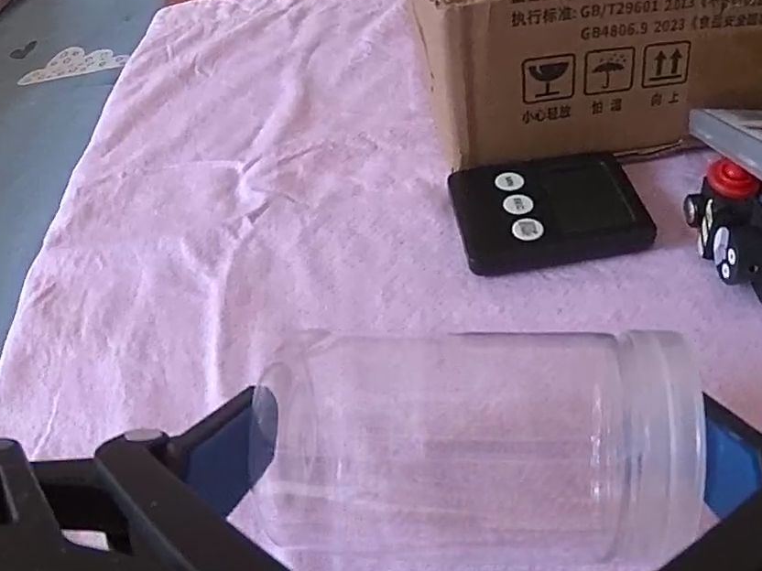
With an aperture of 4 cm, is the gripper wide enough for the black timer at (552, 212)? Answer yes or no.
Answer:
No.
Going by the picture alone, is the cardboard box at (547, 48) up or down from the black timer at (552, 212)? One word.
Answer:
Up.
